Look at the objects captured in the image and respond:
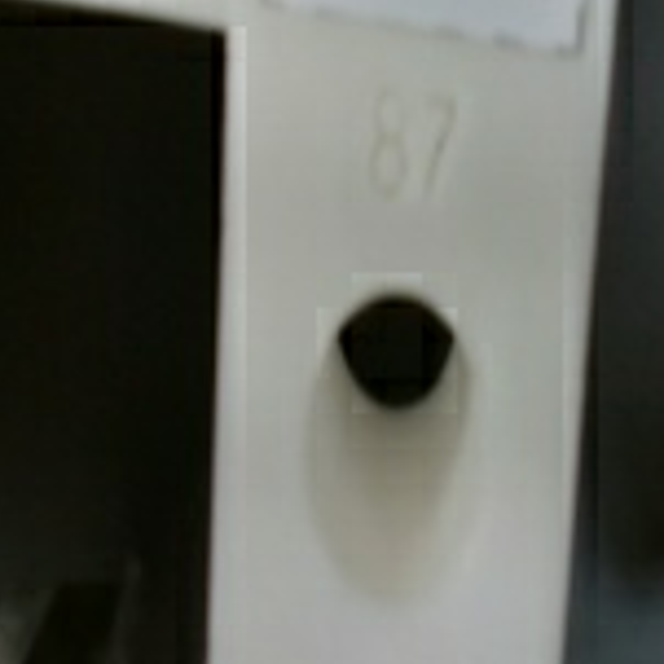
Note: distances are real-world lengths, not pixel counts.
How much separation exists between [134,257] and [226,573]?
3.5cm

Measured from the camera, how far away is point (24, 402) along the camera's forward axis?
9.3cm

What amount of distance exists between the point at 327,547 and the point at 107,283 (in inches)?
1.66

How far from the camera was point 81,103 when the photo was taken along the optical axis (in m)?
0.087

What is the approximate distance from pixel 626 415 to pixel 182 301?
57 mm

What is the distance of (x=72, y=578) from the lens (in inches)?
3.79

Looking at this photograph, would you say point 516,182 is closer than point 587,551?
Yes

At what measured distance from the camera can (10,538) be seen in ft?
0.315

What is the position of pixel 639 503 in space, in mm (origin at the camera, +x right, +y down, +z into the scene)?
(40, 13, 89)

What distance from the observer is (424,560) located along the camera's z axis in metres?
0.065

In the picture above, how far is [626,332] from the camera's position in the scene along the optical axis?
0.086 m

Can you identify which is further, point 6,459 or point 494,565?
point 6,459

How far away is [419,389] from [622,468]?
0.027 m

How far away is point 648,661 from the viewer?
9.1cm

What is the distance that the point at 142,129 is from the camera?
0.087 m

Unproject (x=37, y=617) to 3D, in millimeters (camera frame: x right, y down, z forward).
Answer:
(-30, 16, 76)

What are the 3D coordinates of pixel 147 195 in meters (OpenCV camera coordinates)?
(-0.023, -0.010, 0.088)

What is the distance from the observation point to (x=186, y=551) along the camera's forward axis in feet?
0.308

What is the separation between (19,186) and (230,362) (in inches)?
1.67

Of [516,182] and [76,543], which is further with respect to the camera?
[76,543]

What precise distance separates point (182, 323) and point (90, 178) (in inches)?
0.59
